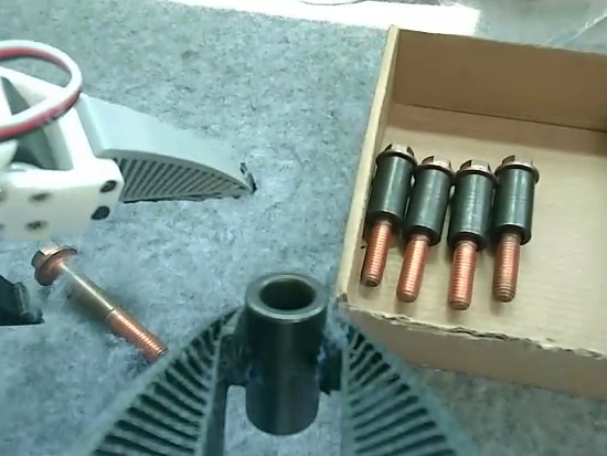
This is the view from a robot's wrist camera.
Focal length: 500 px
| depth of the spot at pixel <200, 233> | 9.6 inches. |
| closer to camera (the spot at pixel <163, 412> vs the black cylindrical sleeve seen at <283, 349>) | The spot at pixel <163, 412>. |
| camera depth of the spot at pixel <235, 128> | 11.0 inches. |
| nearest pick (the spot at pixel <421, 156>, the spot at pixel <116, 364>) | The spot at pixel <116, 364>. |
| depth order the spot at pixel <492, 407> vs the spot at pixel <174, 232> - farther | The spot at pixel <174, 232>. |
